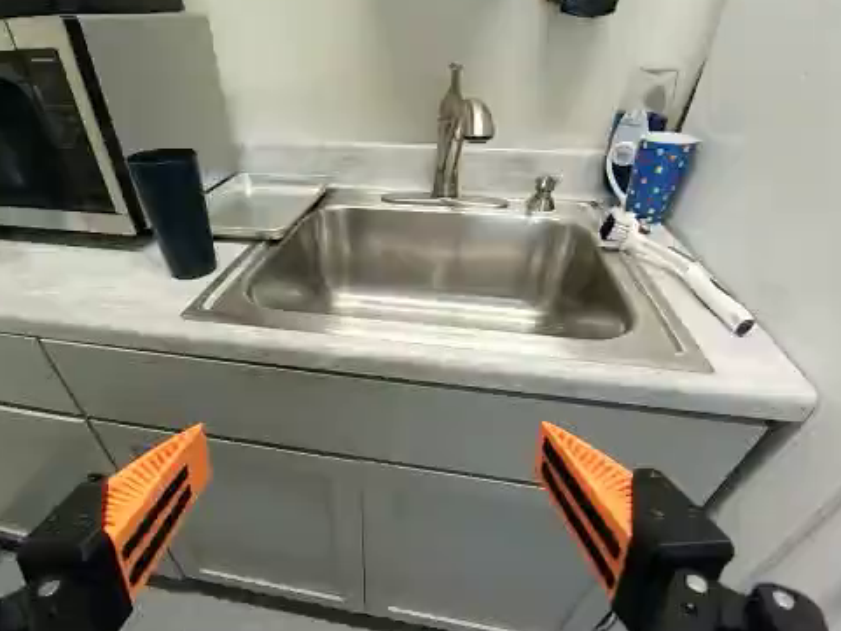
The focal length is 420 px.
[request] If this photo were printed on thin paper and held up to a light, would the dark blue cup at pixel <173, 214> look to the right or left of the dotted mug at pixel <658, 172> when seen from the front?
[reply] left
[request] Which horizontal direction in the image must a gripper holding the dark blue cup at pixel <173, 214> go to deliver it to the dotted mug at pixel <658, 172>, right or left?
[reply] right
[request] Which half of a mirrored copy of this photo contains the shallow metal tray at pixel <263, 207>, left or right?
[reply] right
